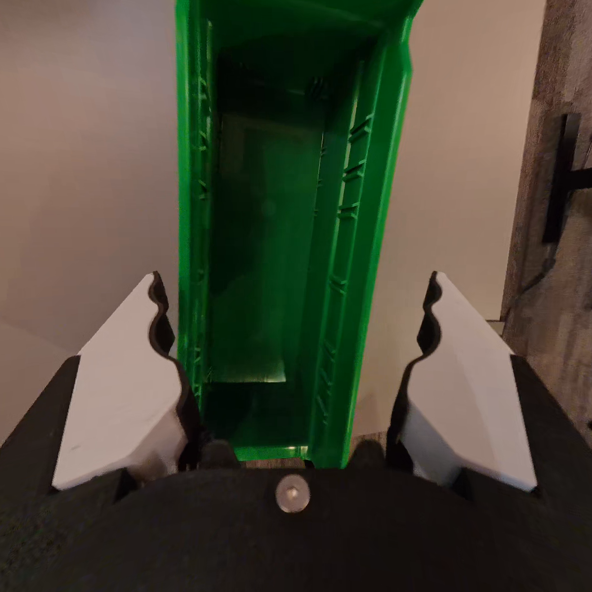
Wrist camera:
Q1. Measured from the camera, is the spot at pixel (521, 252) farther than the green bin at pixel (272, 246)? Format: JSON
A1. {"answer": true}

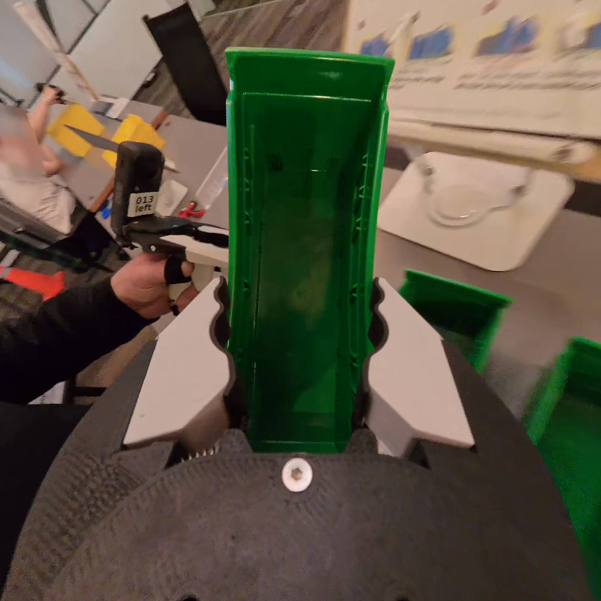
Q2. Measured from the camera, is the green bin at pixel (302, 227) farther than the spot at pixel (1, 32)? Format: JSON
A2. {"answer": false}

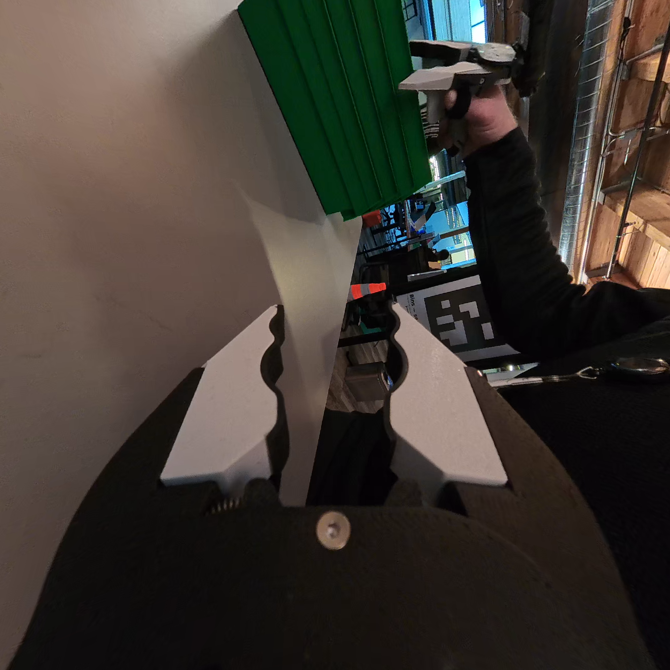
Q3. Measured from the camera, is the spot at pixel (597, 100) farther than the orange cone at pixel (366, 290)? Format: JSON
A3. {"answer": true}

